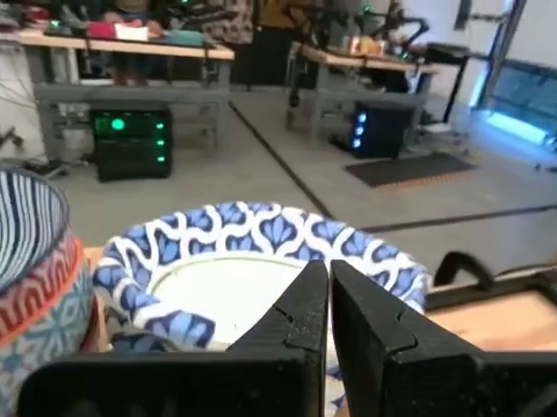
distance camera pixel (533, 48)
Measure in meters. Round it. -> Pixel (533, 48) lies at roughly 4.38 meters from the camera.
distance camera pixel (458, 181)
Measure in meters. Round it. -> Pixel (458, 181) lies at roughly 3.20 meters from the camera.
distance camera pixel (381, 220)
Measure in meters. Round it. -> Pixel (381, 220) lies at roughly 2.42 meters from the camera.
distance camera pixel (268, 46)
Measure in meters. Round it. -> Pixel (268, 46) lies at roughly 3.56 meters from the camera.
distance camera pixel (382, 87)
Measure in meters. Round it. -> Pixel (382, 87) lies at roughly 3.33 meters from the camera.
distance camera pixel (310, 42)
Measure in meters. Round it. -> Pixel (310, 42) lies at roughly 2.94 meters from the camera.
